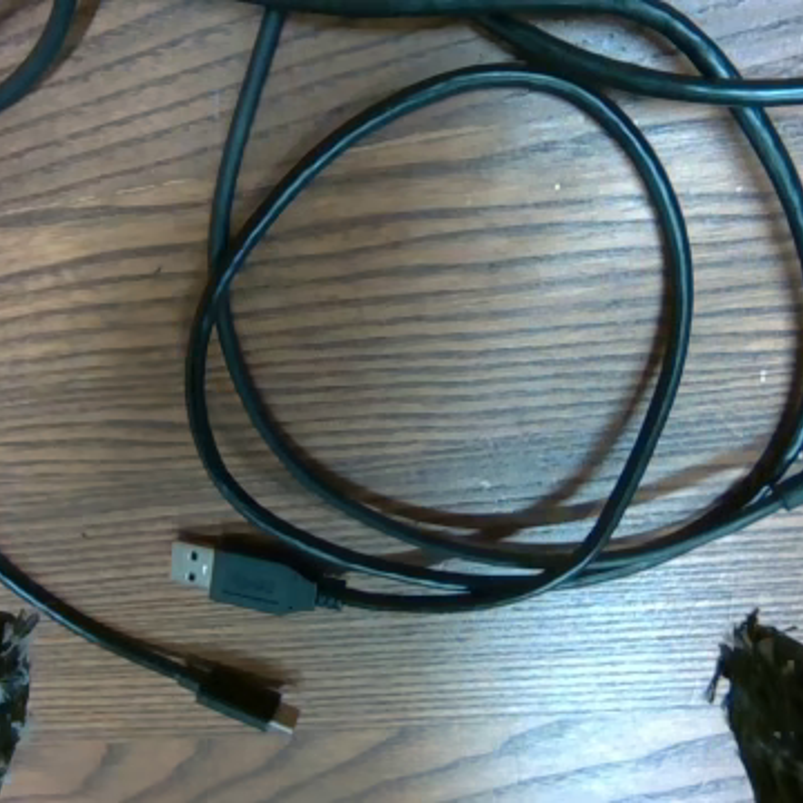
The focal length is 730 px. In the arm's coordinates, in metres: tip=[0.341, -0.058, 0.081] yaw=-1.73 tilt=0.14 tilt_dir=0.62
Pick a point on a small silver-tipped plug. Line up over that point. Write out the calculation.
Small silver-tipped plug: at (255, 710)
Spot straight below the gripper: (423, 416)
Error right in the image ≈ -0.046 m
Error up in the image ≈ -0.092 m
Image right, in the arm's axes = (cos(yaw), sin(yaw)) = (cos(-1.73), sin(-1.73)) = (-0.159, -0.987)
Image up, in the arm's axes = (-sin(yaw), cos(yaw)) = (0.987, -0.159)
Move = error right × image right + error up × image up = -0.046 × (-0.159, -0.987) + (-0.092) × (0.987, -0.159) = (-0.083, 0.060) m
Goal = tip + move = (0.341, -0.058) + (-0.083, 0.060) = (0.258, 0.002) m
Distance to move = √((-0.083)² + 0.060²) = 0.102 m
Lined up before moving (within 0.02 m)? 0.102 ≥ 0.02, so no
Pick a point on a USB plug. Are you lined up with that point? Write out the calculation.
USB plug: at (230, 574)
Spot straight below the gripper: (423, 416)
Error right in the image ≈ -0.050 m
Error up in the image ≈ -0.047 m
Image right, in the arm's axes = (cos(yaw), sin(yaw)) = (cos(-1.73), sin(-1.73)) = (-0.159, -0.987)
Image up, in the arm's axes = (-sin(yaw), cos(yaw)) = (0.987, -0.159)
Move = error right × image right + error up × image up = -0.050 × (-0.159, -0.987) + (-0.047) × (0.987, -0.159) = (-0.038, 0.057) m
Goal = tip + move = (0.341, -0.058) + (-0.038, 0.057) = (0.303, -0.001) m
Distance to move = √((-0.038)² + 0.057²) = 0.069 m
Lined up (within 0.02 m)? 0.069 ≥ 0.02, so no
